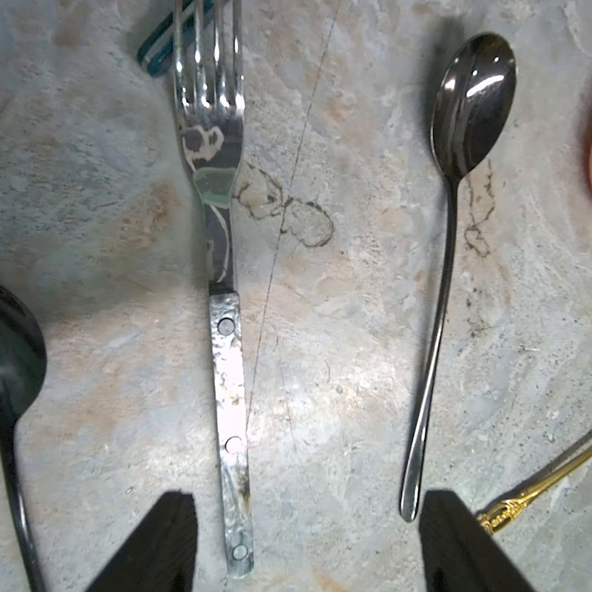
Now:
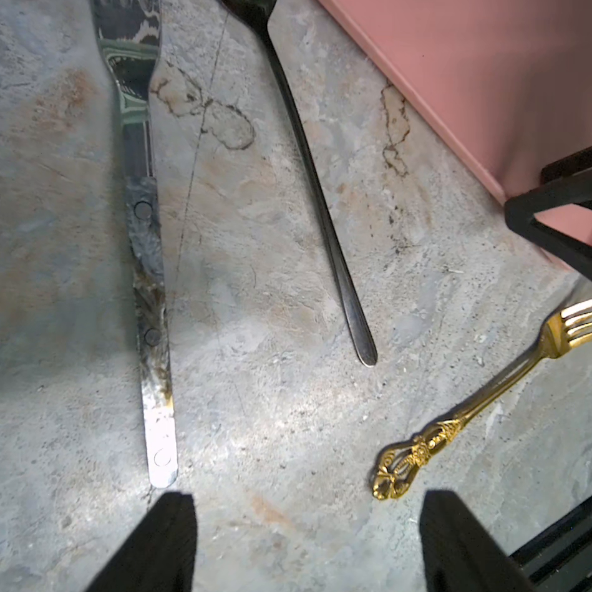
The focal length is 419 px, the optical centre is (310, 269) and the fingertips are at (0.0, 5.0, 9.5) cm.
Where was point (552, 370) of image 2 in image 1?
out of view
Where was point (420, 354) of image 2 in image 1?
[489, 435]
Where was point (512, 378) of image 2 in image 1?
[585, 453]
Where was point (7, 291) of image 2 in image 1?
[99, 404]
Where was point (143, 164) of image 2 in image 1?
[226, 278]
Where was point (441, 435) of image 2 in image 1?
[505, 514]
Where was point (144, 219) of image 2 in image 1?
[227, 334]
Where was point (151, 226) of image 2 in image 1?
[233, 340]
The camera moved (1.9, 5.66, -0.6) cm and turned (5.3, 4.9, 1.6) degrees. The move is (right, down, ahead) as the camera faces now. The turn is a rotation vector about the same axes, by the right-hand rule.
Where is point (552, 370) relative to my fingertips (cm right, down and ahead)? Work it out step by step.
In image 1: out of view, so can't triangulate
Depth ≈ 26.7 cm
Right of the camera ≈ 15.5 cm
Down from the camera ≈ 6.0 cm
Offset = (right, down, depth) - fingertips = (15.5, 6.0, 26.7) - (0.0, 5.0, 9.5) = (15.5, 1.0, 17.2) cm
Would the fingertips close on that exact spot? no
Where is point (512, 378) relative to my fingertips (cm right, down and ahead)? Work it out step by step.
In image 1: (585, 453)
Lens distortion: small
With the camera's turn undone = (585, 453) rotated by (-5.3, -4.9, -1.6) degrees = (552, 483)
Parallax in y = 483 - 378 = 105 px
Pixels from centre = 483 - 269 = 214 px
Depth = (focal length · move down - pixels from centre · move ahead) / parallax = (419 · 5.66 - 214 · (-0.6)) / 105 = (2371.54 - (-128.4)) / 105 = 2499.94 / 105 = 23.8 cm
Right of the camera ≈ 11.5 cm
Down from the camera ≈ 5.8 cm
Offset = (right, down, depth) - fingertips = (11.5, 5.8, 23.8) - (0.0, 5.0, 9.5) = (11.5, 0.8, 14.3) cm
Would the fingertips close on that exact spot? no
